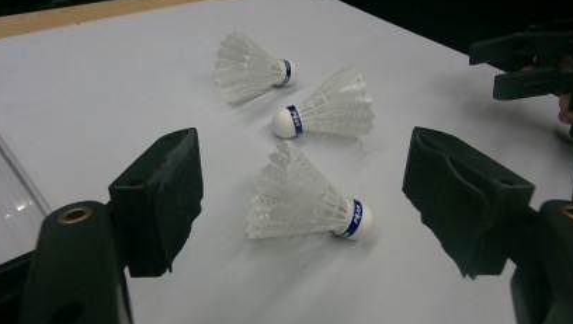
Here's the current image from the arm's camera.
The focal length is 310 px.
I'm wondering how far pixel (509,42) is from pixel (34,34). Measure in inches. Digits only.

20

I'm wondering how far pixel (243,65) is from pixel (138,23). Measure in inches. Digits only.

7

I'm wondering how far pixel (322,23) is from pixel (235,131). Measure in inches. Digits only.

12

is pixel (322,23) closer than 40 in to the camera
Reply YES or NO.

YES.

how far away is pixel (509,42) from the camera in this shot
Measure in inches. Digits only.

13

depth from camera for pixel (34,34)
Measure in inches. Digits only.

13

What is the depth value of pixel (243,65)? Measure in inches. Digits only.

12

